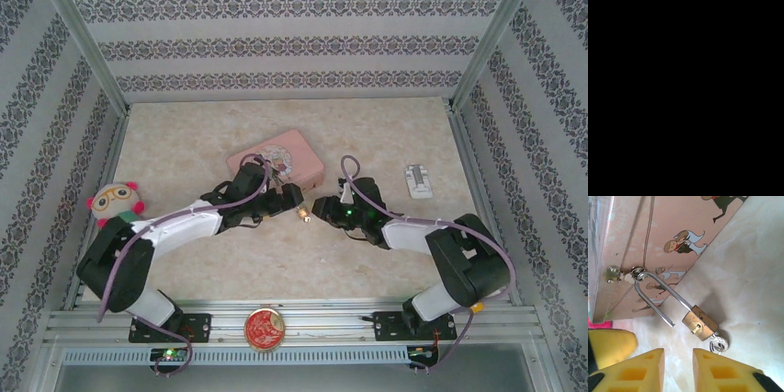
Operator: gripper has to go right for the padlock at (700, 324)? Reply YES or NO.
Robot: YES
Operator: How far are the tips of the gripper jaws from the pink box at (649, 229)? (Unit: cm) A rough figure will do.
Robot: 8 centimetres away.
Operator: Along the approach vector, what's the offset from the TCP to the padlock at (700, 324)? (Unit: cm) A rough figure will do.
Robot: 4 centimetres or so.
